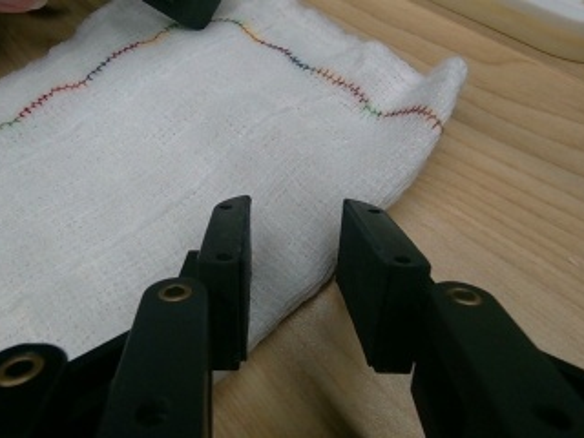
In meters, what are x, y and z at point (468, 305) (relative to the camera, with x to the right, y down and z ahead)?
(0.030, 0.015, 0.070)

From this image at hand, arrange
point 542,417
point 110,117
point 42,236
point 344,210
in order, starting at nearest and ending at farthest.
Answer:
1. point 542,417
2. point 344,210
3. point 42,236
4. point 110,117

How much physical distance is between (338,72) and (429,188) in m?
0.059

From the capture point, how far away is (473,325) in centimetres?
6.5

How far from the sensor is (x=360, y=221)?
0.089 meters

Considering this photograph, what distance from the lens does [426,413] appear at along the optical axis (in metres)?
0.071

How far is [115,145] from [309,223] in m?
0.082

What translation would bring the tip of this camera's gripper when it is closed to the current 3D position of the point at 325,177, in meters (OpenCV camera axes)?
(0.009, -0.021, 0.005)

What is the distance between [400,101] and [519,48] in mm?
69

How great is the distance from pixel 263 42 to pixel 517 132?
0.103 metres

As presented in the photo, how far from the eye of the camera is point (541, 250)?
121 millimetres

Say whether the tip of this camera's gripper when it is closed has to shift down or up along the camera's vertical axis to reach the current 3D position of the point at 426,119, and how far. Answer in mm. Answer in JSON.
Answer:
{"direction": "up", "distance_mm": 38}

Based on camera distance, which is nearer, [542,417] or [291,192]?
[542,417]

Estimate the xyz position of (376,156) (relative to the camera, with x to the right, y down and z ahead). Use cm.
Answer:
(2.5, -1.9, 12.1)

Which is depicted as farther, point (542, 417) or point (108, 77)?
point (108, 77)

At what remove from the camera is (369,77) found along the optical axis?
0.149 meters

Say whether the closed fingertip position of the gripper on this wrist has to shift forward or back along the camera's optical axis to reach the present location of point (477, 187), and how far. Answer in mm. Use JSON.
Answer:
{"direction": "forward", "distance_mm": 20}

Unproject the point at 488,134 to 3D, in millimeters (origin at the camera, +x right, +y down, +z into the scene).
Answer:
(69, -30, 144)

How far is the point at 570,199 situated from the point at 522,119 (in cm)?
3.5

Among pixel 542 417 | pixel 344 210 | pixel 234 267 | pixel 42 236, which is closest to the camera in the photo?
pixel 542 417

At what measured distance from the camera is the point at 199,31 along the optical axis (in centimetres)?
16.8

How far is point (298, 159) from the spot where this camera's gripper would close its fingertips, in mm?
29

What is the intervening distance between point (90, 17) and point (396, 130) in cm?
15.0

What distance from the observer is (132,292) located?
3.84 inches

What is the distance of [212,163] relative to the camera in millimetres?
127

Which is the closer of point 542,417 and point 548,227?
point 542,417

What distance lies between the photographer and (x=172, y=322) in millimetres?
62
